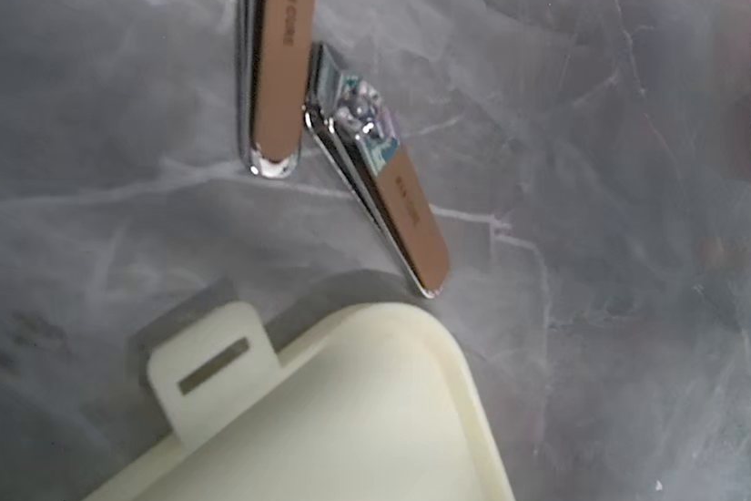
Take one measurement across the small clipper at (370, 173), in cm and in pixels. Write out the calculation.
Actual size ≈ 1.4 cm
Opposite edges: (350, 187), (405, 150)
Size in pixels = √((405 - 350)² + (187 - 150)²) = 66 px
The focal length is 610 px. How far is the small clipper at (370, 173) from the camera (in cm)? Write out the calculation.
Distance = focal length × actual size / size in pixels = 610 × 1.4 / 66 = 12.9 cm
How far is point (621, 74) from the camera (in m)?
0.20
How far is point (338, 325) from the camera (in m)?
0.13
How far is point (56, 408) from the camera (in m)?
0.09
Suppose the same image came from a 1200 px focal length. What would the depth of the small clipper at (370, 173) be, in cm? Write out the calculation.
Distance = focal length × actual size / size in pixels = 1200 × 1.4 / 66 = 25.5 cm
